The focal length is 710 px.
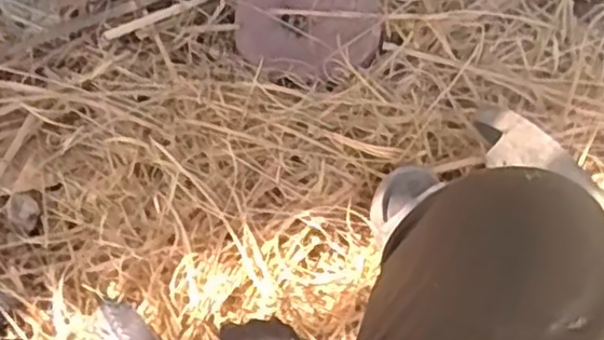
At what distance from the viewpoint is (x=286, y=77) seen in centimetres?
96.8

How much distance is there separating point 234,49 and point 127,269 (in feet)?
1.198

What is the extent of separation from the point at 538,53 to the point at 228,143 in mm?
498

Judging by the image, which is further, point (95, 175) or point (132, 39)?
point (132, 39)

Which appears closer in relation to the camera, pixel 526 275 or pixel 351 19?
pixel 526 275

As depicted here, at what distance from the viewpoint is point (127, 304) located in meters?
0.823

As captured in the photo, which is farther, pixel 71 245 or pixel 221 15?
pixel 221 15

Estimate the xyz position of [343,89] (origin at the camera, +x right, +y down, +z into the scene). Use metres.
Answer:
(0.055, -0.108, 0.948)

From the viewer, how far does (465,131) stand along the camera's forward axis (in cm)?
98.2

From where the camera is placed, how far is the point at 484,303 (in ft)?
1.158

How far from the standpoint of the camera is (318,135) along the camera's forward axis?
921 mm

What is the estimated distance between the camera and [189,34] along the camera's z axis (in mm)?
1047

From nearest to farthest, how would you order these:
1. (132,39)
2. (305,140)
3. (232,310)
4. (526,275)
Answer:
(526,275)
(232,310)
(305,140)
(132,39)

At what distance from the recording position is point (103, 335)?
0.806m

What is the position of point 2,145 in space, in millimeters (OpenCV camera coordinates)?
(-412, -34, 972)

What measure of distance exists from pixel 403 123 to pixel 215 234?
293 mm

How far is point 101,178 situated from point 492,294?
0.687 m

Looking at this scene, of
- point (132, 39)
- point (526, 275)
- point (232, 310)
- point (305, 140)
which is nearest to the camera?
point (526, 275)

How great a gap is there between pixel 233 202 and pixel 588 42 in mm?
608

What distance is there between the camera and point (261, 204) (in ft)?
2.908

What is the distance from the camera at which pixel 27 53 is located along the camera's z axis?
1.081m

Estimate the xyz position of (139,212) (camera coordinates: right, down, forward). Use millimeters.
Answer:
(-209, 54, 909)

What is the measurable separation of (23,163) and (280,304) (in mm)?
406
